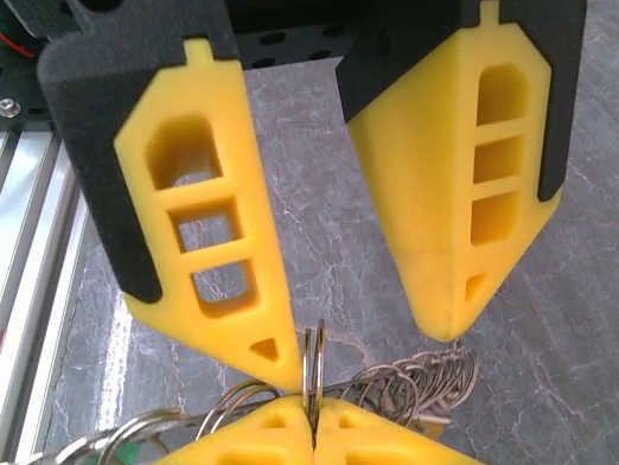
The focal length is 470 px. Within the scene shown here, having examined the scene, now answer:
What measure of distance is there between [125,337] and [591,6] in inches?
19.42

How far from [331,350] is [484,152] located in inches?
7.35

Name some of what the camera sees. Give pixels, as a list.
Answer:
- keyring (313, 349)

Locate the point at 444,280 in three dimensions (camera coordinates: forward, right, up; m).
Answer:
(0.096, 0.028, -0.010)

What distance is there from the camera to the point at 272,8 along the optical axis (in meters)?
0.102

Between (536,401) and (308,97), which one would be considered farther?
(308,97)

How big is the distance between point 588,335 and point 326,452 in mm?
264

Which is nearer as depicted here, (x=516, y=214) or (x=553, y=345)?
(x=516, y=214)

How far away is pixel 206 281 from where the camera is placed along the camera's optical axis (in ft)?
0.918

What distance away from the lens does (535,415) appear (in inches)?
9.71

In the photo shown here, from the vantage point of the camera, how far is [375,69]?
109 millimetres

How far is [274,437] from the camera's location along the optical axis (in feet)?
0.239

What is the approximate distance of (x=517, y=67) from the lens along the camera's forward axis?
0.082 meters

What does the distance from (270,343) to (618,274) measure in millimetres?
292

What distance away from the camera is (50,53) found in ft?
0.204

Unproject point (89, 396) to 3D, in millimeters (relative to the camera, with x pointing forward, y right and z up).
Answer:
(244, -117, -87)

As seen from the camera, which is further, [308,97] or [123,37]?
[308,97]

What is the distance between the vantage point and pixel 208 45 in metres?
0.067
